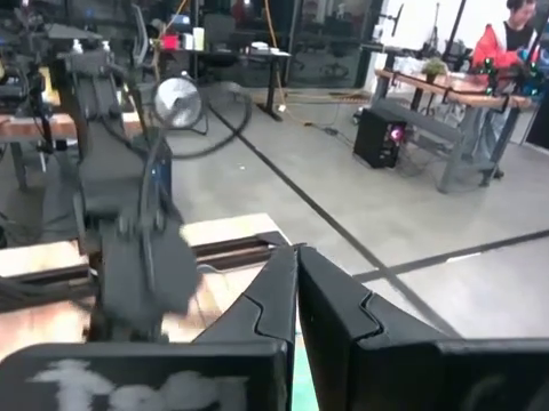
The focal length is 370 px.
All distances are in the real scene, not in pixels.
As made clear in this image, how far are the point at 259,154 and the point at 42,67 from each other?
7.778 ft

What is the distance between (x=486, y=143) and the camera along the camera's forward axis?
340.8 cm

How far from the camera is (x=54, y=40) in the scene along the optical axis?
165.8cm

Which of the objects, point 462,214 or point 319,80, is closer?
point 462,214

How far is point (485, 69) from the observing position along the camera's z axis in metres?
3.250

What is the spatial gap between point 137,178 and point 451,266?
8.011 feet

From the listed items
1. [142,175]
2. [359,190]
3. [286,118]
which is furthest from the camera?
[286,118]

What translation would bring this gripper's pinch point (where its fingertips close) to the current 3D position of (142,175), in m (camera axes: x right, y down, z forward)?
(-0.125, -0.044, 0.215)

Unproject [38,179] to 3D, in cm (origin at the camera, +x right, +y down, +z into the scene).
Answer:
(-160.5, -17.5, 248.0)

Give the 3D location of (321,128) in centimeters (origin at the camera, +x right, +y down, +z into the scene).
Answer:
(59.6, -97.5, 469.7)

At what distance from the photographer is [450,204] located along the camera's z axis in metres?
3.178

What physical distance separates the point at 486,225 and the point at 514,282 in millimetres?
722

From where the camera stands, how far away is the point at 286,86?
556.1 cm

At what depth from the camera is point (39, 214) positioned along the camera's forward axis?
2130mm

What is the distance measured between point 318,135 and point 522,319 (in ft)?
9.643

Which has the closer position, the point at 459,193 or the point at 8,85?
the point at 8,85

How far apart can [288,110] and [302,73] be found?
0.663 m

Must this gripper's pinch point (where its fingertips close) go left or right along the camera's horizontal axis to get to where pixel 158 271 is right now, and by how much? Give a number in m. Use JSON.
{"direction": "left", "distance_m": 0.099}

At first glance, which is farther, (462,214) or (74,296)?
(462,214)

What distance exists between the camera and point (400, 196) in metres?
3.216

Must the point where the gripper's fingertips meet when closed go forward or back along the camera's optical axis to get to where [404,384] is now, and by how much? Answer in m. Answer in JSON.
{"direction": "back", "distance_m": 0.066}

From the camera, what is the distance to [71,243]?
77.4 cm

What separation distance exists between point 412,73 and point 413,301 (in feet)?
7.921

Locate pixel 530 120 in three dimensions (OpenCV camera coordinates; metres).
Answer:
(3.285, -1.095, 4.780)

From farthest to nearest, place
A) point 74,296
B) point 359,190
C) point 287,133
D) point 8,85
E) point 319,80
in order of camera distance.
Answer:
point 319,80
point 287,133
point 359,190
point 8,85
point 74,296

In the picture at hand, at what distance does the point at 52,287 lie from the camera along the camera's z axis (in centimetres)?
64.1

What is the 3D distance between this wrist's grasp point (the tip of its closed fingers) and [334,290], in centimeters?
3.3
